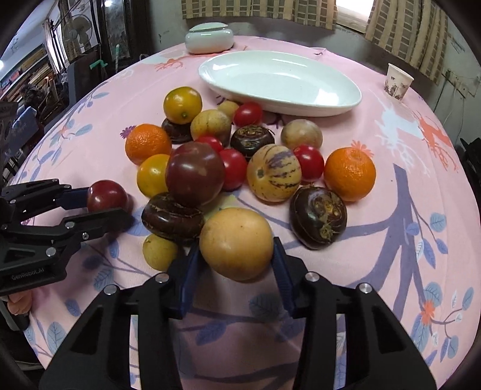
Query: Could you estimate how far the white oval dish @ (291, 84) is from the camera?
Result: 0.250 metres
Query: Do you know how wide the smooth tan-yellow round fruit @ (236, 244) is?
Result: 0.043 metres
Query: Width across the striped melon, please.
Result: 0.039 metres
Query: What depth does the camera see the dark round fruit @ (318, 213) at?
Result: 0.111 metres
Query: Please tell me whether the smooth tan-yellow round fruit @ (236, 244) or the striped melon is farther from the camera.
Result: The striped melon
